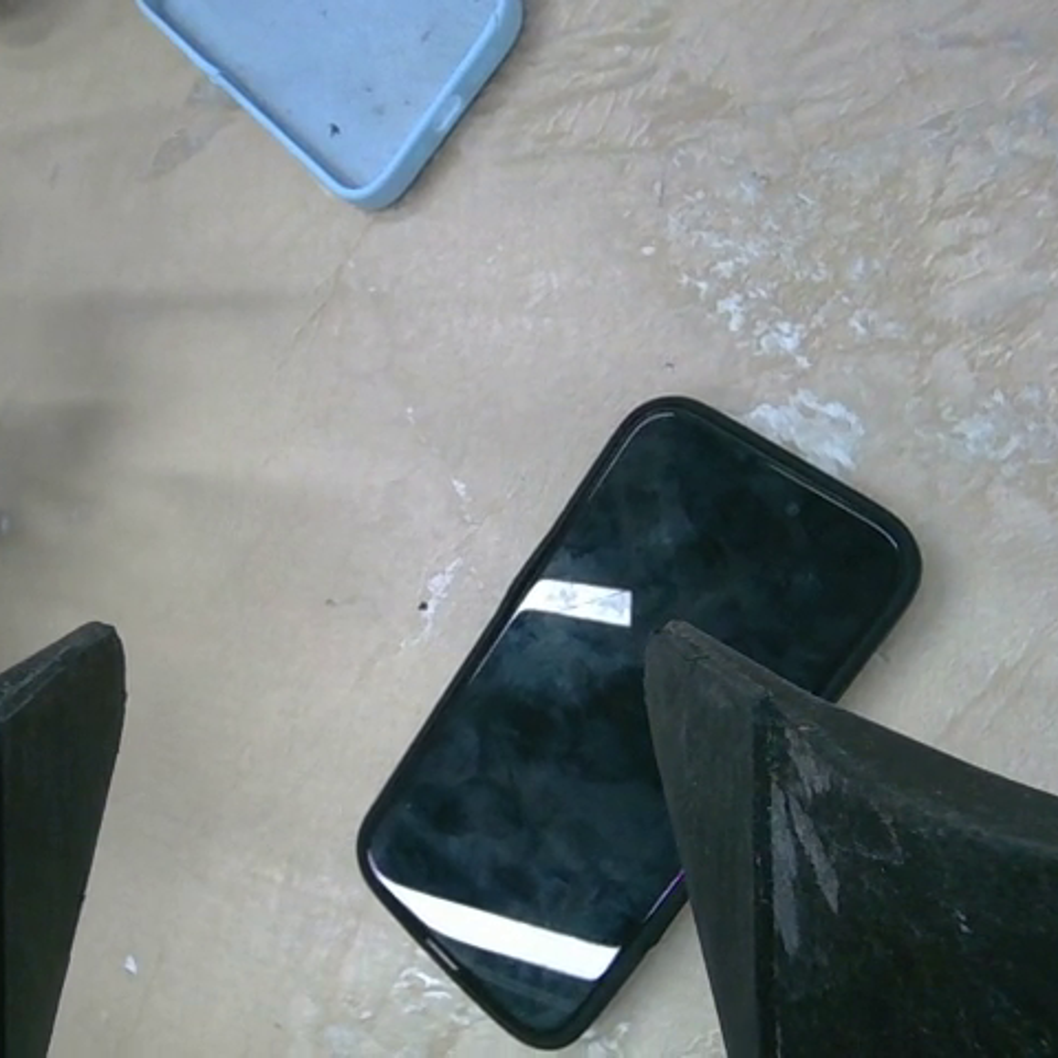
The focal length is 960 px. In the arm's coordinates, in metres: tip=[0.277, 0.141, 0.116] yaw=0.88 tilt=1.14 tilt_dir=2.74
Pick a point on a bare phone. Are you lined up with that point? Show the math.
Bare phone: pixel (516, 838)
Going straight down, the gripper lands at: (595, 661)
Error right in the picture ≈ -0.023 m
Error up in the picture ≈ -0.043 m
Picture right, in the arm's axes = (cos(yaw), sin(yaw)) = (cos(0.88), sin(0.88)) = (0.637, 0.771)
Picture up, in the arm's axes = (-sin(yaw), cos(yaw)) = (-0.771, 0.637)
Move = error right × picture right + error up × picture up = -0.023 × (0.637, 0.771) + (-0.043) × (-0.771, 0.637) = (0.019, -0.045) m
Goal = tip + move = (0.277, 0.141) + (0.019, -0.045) = (0.296, 0.096) m
Length of the move = √(0.019² + (-0.045)²) = 0.049 m
Lined up (within 0.02 m)? 0.049 ≥ 0.02, so no
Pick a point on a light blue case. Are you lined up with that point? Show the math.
Light blue case: pixel (360, 76)
Going straight down, the gripper lands at: (595, 661)
Error right in the picture ≈ -0.069 m
Error up in the picture ≈ 0.179 m
Picture right, in the arm's axes = (cos(yaw), sin(yaw)) = (cos(0.88), sin(0.88)) = (0.637, 0.771)
Picture up, in the arm's axes = (-sin(yaw), cos(yaw)) = (-0.771, 0.637)
Move = error right × picture right + error up × picture up = -0.069 × (0.637, 0.771) + 0.179 × (-0.771, 0.637) = (-0.182, 0.061) m
Goal = tip + move = (0.277, 0.141) + (-0.182, 0.061) = (0.095, 0.202) m
Length of the move = √((-0.182)² + 0.061²) = 0.192 m
Lined up (within 0.02 m)? 0.192 ≥ 0.02, so no
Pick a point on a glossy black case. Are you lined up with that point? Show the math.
Glossy black case: pixel (671, 406)
Going straight down, the gripper lands at: (595, 661)
Error right in the picture ≈ 0.021 m
Error up in the picture ≈ 0.059 m
Picture right, in the arm's axes = (cos(yaw), sin(yaw)) = (cos(0.88), sin(0.88)) = (0.637, 0.771)
Picture up, in the arm's axes = (-sin(yaw), cos(yaw)) = (-0.771, 0.637)
Move = error right × picture right + error up × picture up = 0.021 × (0.637, 0.771) + 0.059 × (-0.771, 0.637) = (-0.032, 0.054) m
Goal = tip + move = (0.277, 0.141) + (-0.032, 0.054) = (0.245, 0.195) m
Length of the move = √((-0.032)² + 0.054²) = 0.063 m
Lined up (within 0.02 m)? 0.063 ≥ 0.02, so no
